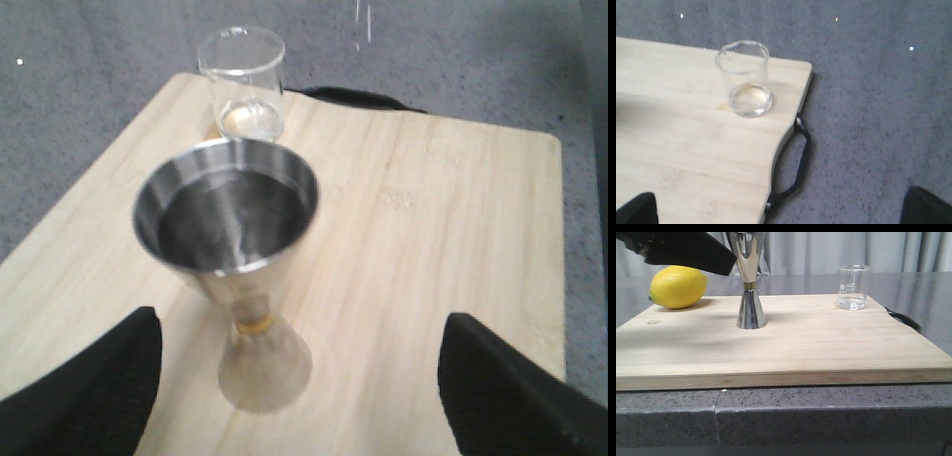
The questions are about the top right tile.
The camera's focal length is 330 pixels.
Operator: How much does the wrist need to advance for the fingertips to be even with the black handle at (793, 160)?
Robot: 17.8 centimeters.
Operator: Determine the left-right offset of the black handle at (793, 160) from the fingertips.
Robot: Right by 1.1 centimeters.
